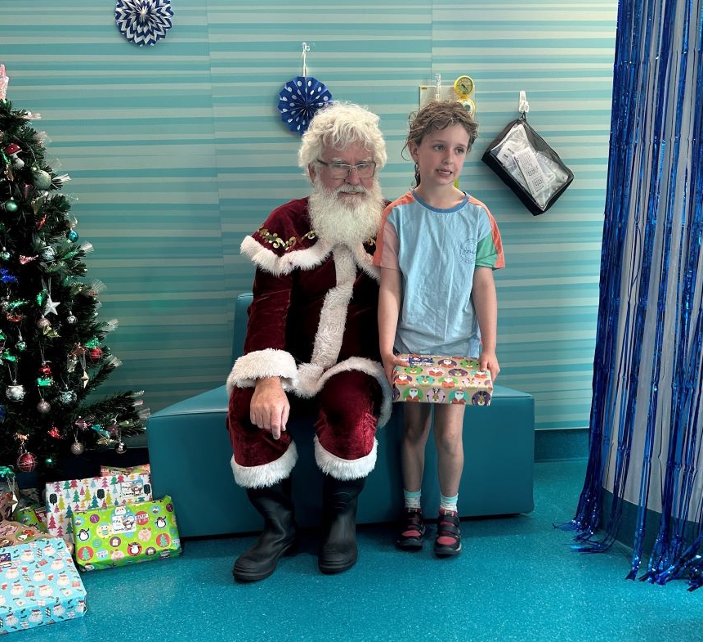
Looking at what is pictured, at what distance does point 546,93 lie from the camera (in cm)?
298

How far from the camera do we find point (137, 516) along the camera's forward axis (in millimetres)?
2368

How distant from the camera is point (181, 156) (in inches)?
115

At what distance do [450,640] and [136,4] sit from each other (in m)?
2.56

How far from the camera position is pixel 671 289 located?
2101 millimetres

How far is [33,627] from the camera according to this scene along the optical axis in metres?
1.96

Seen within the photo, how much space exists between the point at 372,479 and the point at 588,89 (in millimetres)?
1928

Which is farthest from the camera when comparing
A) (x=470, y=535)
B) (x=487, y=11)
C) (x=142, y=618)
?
(x=487, y=11)

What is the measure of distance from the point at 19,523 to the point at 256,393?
106cm

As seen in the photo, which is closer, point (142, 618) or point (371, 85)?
point (142, 618)

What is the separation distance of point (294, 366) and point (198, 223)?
1025 millimetres

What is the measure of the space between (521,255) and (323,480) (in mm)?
1392

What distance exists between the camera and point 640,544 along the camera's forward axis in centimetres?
216

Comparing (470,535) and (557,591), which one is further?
(470,535)

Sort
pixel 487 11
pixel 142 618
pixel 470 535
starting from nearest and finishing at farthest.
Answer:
1. pixel 142 618
2. pixel 470 535
3. pixel 487 11

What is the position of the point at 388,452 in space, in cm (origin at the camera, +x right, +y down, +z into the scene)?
(13, 47, 244)

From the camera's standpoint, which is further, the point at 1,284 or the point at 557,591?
the point at 1,284

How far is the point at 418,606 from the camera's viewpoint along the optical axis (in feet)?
6.54

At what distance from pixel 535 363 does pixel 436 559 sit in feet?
4.04

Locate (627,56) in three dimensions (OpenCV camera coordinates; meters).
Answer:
(0.90, -0.86, 2.22)

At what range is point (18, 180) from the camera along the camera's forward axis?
8.13ft

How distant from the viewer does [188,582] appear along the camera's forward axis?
2.17m

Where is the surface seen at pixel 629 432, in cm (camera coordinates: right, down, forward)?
(92, 37, 227)
